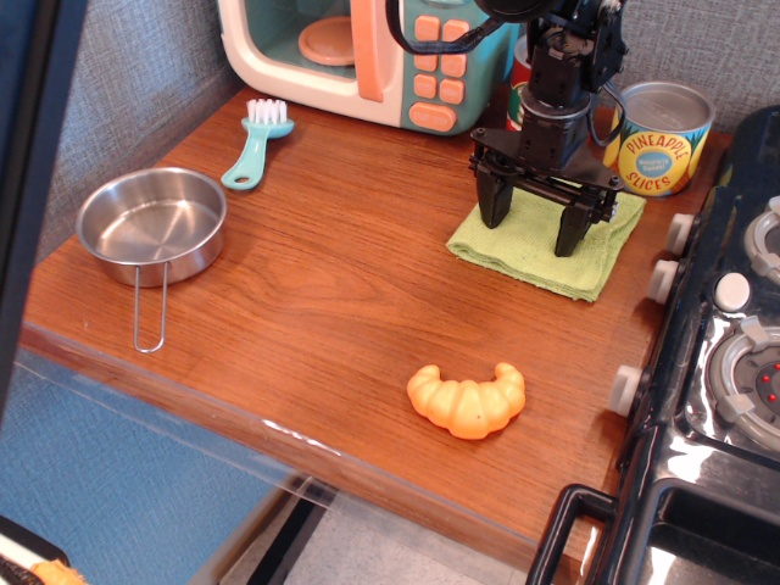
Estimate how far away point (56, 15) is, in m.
0.148
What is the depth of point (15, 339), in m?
0.167
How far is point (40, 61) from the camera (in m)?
0.149
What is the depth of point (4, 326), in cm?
16.4
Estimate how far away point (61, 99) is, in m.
0.156
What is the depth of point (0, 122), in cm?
14.6
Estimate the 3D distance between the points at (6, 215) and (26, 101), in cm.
2.4
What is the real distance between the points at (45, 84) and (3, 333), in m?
0.055
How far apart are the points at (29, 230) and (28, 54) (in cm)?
3.7
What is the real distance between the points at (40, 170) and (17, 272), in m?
0.023
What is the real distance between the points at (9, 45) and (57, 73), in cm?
1.2
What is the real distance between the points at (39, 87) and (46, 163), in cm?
1.6
